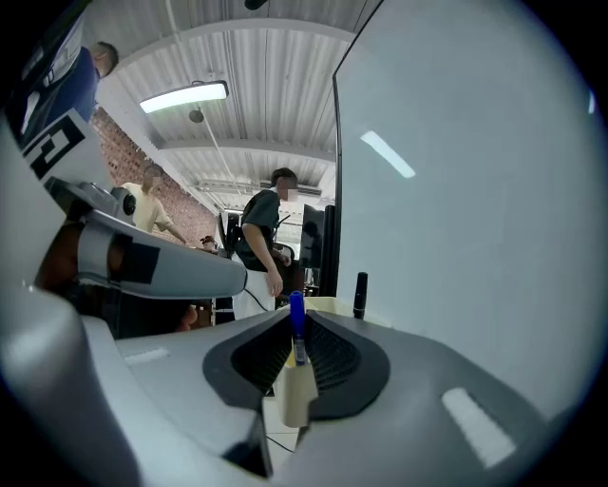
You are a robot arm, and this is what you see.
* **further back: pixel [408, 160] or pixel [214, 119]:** Pixel [214, 119]
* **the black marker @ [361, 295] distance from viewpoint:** 10.3 cm
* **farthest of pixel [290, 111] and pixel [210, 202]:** Pixel [210, 202]
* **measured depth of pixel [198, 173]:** 285.8 cm
